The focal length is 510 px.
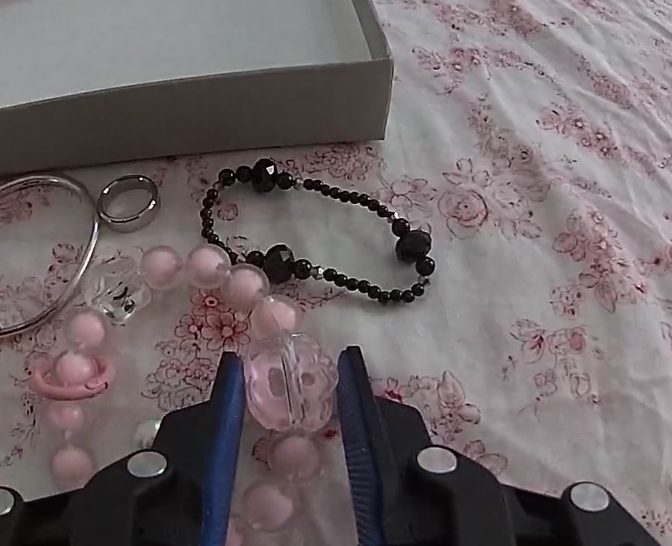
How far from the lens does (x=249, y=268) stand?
5.61 inches

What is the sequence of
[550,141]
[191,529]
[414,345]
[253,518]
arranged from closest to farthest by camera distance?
[191,529] < [253,518] < [414,345] < [550,141]

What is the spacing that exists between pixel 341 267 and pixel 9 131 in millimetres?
124

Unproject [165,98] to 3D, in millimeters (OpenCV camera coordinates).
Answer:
(-54, -55, 148)

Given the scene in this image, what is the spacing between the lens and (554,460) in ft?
0.386

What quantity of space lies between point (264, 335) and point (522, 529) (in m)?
0.086

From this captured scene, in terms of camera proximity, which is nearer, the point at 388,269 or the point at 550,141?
the point at 388,269

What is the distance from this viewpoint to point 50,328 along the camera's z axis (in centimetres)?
13.4

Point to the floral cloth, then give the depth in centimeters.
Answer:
[622, 200], 17.0 centimeters

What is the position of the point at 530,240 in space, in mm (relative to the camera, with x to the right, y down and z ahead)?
(64, -10, 158)

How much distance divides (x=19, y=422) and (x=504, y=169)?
178 mm

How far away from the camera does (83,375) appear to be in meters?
0.121

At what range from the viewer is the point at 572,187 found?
17.1cm

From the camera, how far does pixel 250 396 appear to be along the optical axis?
11.7 centimetres

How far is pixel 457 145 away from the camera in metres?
0.181

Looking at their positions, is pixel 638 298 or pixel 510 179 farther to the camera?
pixel 510 179

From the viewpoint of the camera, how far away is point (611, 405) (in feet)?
0.412

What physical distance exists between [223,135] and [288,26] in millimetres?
93
